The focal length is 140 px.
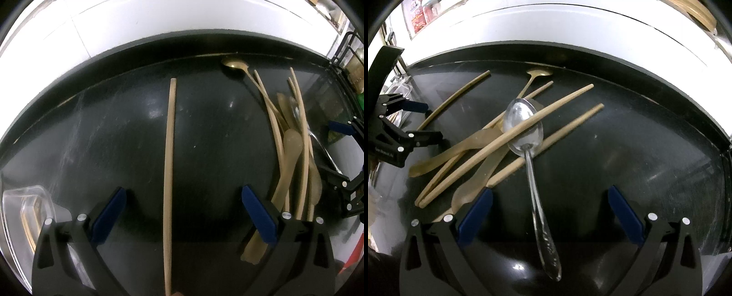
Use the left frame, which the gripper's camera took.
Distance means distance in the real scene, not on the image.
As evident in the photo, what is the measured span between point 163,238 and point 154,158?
0.070 metres

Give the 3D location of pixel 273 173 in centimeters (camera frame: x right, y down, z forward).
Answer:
(8.8, 2.5, 11.2)

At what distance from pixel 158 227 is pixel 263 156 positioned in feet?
0.376

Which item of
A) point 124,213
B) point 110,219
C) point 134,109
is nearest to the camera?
point 110,219

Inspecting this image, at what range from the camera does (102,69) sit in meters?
0.147

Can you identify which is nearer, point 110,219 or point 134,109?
point 110,219

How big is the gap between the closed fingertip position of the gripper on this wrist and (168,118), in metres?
0.064

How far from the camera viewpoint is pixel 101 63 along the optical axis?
0.138 metres

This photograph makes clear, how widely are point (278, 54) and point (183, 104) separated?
0.248 m

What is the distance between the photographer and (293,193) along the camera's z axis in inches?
4.01

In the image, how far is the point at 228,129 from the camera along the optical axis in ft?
0.422

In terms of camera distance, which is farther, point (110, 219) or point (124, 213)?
point (124, 213)

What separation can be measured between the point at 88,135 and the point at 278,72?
29.2 cm

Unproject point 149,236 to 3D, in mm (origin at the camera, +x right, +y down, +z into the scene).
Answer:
(-27, 74, 96)

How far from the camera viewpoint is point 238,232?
0.312ft

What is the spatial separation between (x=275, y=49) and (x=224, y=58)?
0.435 feet

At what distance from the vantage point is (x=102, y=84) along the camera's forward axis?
0.159 meters

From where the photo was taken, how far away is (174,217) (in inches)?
4.03

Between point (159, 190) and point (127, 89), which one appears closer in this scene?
point (159, 190)

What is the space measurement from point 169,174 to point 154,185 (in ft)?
0.052

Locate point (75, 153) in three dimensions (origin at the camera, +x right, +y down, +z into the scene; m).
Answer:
(-0.120, 0.007, 0.123)

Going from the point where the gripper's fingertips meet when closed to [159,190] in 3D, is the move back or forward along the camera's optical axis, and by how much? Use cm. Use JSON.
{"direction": "back", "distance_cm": 2.0}

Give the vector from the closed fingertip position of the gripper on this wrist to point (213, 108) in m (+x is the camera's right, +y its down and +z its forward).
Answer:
(0.033, -0.075, 0.007)

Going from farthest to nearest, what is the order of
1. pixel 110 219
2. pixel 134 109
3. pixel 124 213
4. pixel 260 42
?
pixel 260 42 → pixel 134 109 → pixel 124 213 → pixel 110 219

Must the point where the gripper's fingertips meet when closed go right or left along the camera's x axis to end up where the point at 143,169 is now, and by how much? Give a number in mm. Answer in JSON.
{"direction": "left", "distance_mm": 33}

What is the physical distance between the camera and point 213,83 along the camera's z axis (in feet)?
0.496

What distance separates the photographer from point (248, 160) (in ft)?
0.384
